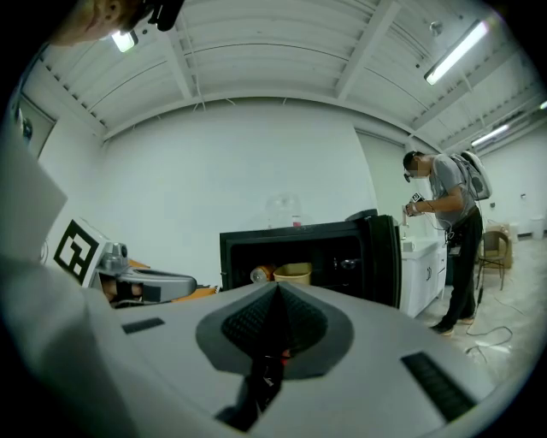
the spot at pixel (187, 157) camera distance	1.088 metres
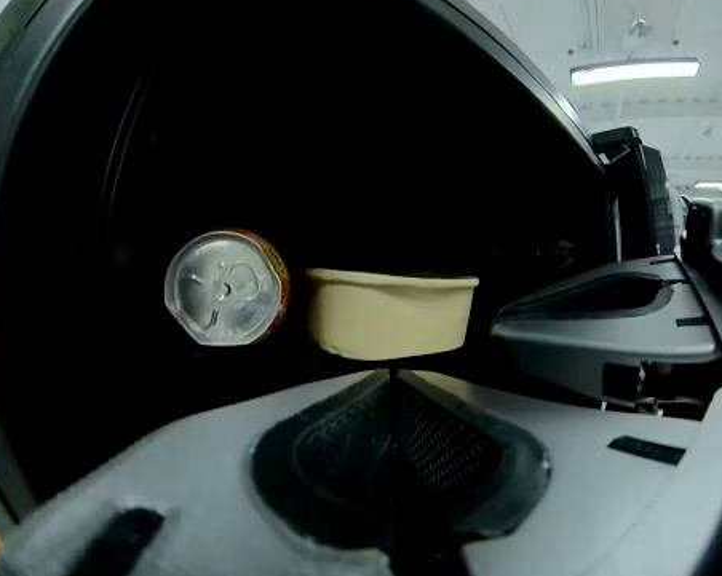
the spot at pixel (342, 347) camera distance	0.137 metres
